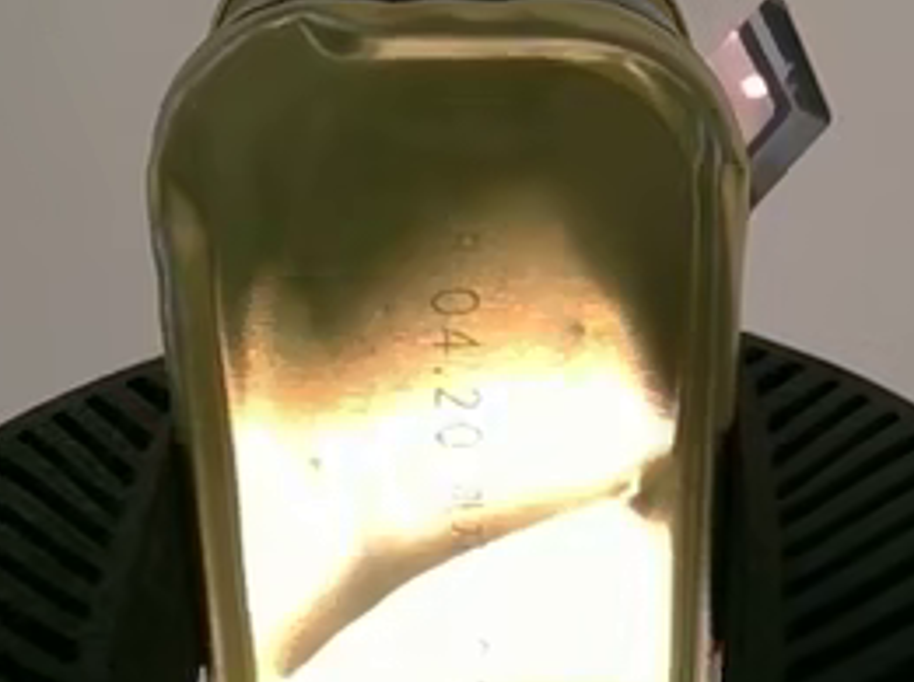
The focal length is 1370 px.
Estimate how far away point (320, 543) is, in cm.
11.7
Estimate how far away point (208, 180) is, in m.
0.106
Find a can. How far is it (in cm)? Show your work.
Position in the image: (453, 456)
Edges: (179, 425), (728, 410)
Span in the image = √((728 − 179)² + (425 − 410)²) = 549 px
True span ≈ 4.6 cm
Depth = focal length × true span / span in the image = 1370 × 4.6 / 549 = 11.5 cm
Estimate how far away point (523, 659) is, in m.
0.122
